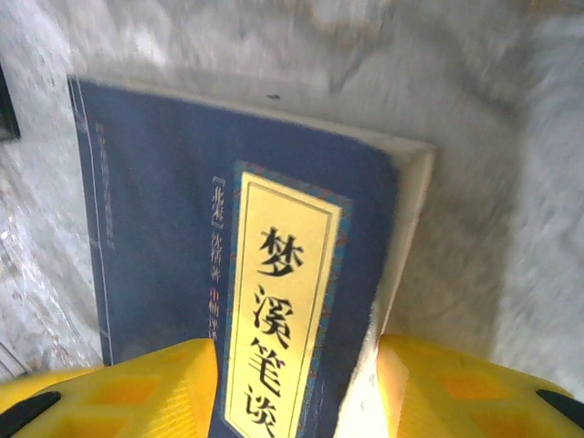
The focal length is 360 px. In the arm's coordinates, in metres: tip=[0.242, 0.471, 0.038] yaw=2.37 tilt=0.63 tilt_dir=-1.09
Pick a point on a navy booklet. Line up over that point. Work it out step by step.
Navy booklet: at (252, 227)
Where the gripper would land: (305, 346)
Gap right in the picture ≈ -0.017 m
Gap up in the picture ≈ 0.031 m
Picture right, in the arm's axes = (cos(yaw), sin(yaw)) = (cos(2.37), sin(2.37)) = (-0.717, 0.697)
Picture up, in the arm's axes = (-sin(yaw), cos(yaw)) = (-0.697, -0.717)
Move = gap right · picture right + gap up · picture up = -0.017 · (-0.717, 0.697) + 0.031 · (-0.697, -0.717) = (-0.009, -0.034) m
Target = tip + move = (0.242, 0.471) + (-0.009, -0.034) = (0.233, 0.437) m
Distance to move = √((-0.009)² + (-0.034)²) = 0.035 m
Lined up to begin with (within 0.02 m)? 0.035 ≥ 0.02, so no
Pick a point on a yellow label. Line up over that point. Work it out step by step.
Yellow label: at (286, 227)
Where the gripper would land: (305, 346)
Gap right in the picture ≈ -0.004 m
Gap up in the picture ≈ 0.033 m
Picture right, in the arm's axes = (cos(yaw), sin(yaw)) = (cos(2.37), sin(2.37)) = (-0.717, 0.697)
Picture up, in the arm's axes = (-sin(yaw), cos(yaw)) = (-0.697, -0.717)
Move = gap right · picture right + gap up · picture up = -0.004 · (-0.717, 0.697) + 0.033 · (-0.697, -0.717) = (-0.020, -0.026) m
Target = tip + move = (0.242, 0.471) + (-0.020, -0.026) = (0.222, 0.445) m
Distance to move = √((-0.020)² + (-0.026)²) = 0.033 m
Lined up to begin with (within 0.02 m)? 0.033 ≥ 0.02, so no
